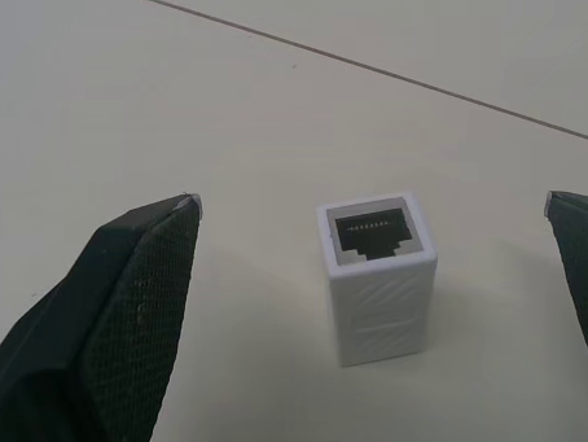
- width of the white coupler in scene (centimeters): 2.0
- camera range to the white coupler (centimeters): 9.4
